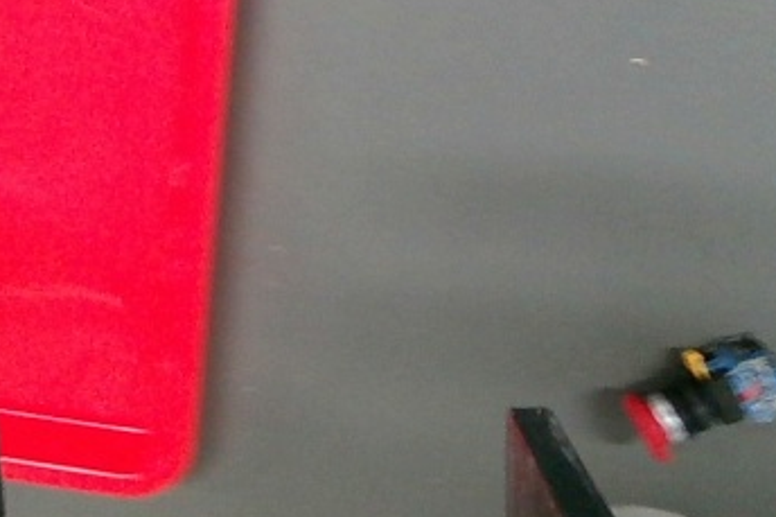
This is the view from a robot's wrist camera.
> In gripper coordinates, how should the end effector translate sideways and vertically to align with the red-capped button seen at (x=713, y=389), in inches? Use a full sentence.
The sideways and vertical offset from the gripper's axis to the red-capped button seen at (x=713, y=389) is 8.6 in to the right and 3.7 in down.
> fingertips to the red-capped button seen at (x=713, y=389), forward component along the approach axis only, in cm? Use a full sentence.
The remaining forward travel before the fingers are even with the red-capped button seen at (x=713, y=389) is 28.2 cm.
